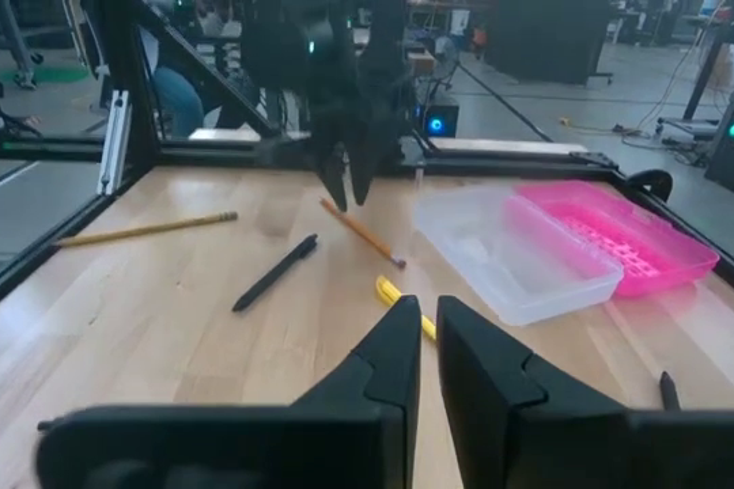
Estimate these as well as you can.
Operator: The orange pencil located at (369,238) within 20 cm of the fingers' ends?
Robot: no
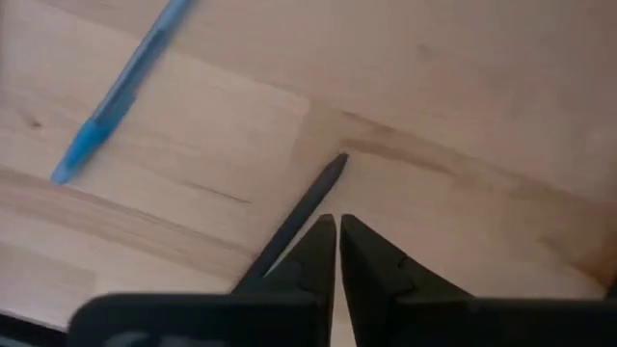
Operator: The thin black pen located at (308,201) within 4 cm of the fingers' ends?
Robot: no
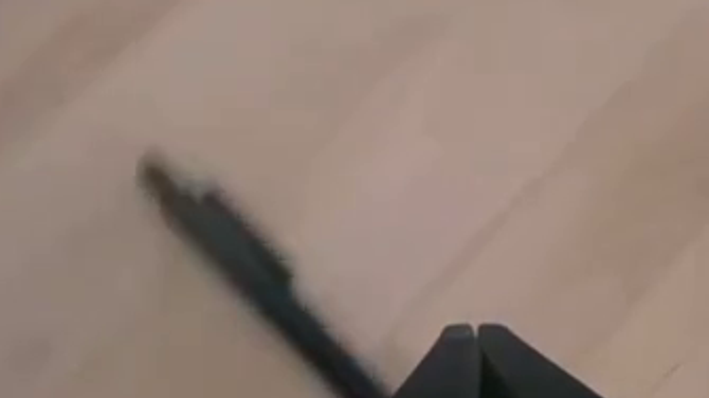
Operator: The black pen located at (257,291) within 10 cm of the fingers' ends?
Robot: yes
